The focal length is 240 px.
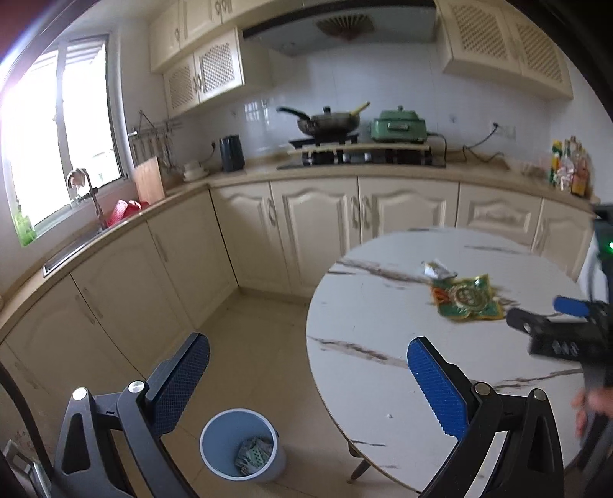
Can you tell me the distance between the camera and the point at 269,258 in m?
1.331

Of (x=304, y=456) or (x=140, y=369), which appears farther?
(x=140, y=369)

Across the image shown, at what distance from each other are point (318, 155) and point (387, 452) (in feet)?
3.970

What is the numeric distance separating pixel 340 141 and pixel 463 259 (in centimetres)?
88.3

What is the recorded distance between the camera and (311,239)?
1.157 meters

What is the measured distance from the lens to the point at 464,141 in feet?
3.353

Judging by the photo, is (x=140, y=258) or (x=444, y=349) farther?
(x=140, y=258)

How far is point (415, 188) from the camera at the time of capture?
0.831 meters

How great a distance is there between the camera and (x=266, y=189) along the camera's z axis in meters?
1.103

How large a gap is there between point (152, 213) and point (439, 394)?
3.710ft

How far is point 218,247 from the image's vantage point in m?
1.319

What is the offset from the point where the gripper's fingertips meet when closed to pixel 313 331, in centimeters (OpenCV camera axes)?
(0.7, 3.4, 13.8)

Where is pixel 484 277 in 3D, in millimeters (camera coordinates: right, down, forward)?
(268, 11, 297)

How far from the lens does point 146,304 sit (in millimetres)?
910

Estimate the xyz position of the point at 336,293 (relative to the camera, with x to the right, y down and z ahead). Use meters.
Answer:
(0.039, 0.031, 0.323)

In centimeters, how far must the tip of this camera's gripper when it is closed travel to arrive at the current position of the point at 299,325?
115.1

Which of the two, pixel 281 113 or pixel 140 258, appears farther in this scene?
pixel 281 113

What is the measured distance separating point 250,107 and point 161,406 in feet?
6.115

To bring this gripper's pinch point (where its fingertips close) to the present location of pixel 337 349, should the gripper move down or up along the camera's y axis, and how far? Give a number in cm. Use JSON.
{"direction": "down", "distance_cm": 4.7}

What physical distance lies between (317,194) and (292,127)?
749 mm

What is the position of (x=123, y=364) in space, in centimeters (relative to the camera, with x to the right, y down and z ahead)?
(-82.1, 42.0, 77.9)

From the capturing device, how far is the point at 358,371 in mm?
213

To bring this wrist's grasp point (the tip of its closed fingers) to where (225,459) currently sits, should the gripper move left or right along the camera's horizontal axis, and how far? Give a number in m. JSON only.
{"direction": "left", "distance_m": 0.270}

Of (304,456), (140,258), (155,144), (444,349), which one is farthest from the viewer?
(155,144)

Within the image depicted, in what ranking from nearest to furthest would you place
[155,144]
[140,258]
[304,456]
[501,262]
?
[501,262]
[304,456]
[140,258]
[155,144]

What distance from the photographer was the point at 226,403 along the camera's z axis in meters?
0.869

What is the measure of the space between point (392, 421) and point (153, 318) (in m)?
1.123
